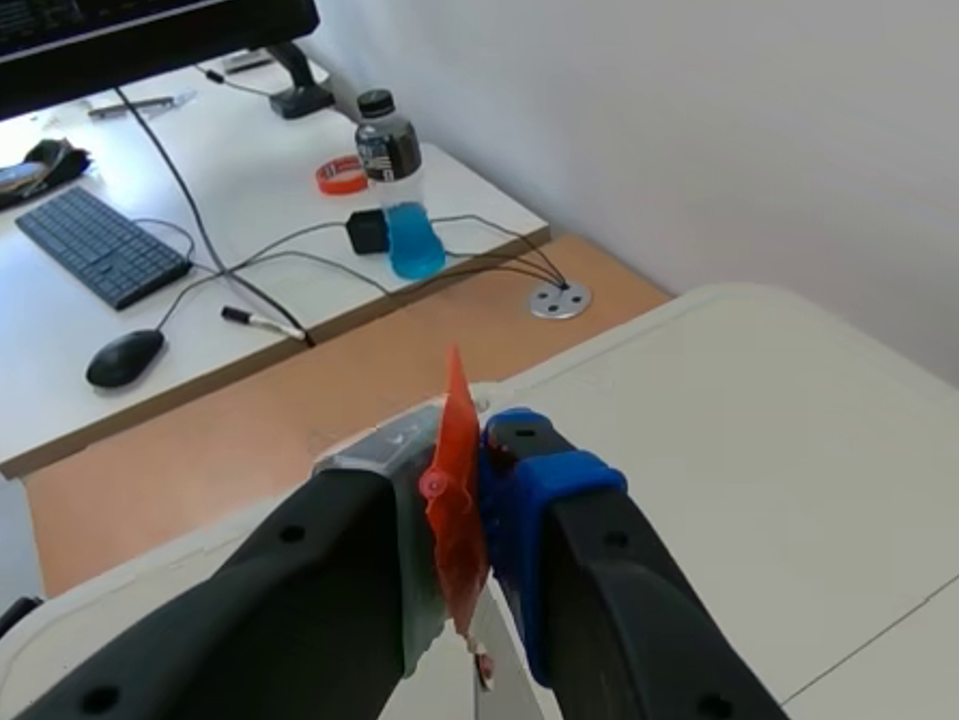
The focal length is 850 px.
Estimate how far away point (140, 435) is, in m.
0.900
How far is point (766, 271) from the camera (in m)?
0.814
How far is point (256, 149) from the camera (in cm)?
140.0
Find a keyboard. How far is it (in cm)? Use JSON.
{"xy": [121, 261], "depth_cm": 114.7}
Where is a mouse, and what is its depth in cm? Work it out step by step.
Location: (130, 353)
Endpoints: (97, 386), (153, 330)
Size in pixels = √((153 − 97)² + (386 − 330)²) = 79 px
True size ≈ 9.2 cm
Depth = focal length × true size ÷ size in pixels = 850 × 9.2 ÷ 79 = 99.0 cm
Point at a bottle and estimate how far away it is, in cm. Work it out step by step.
Location: (388, 142)
Endpoints: (372, 90), (426, 276)
Size in pixels = √((426 − 372)² + (276 − 90)²) = 194 px
True size ≈ 22.6 cm
Depth = focal length × true size ÷ size in pixels = 850 × 22.6 ÷ 194 = 99.0 cm
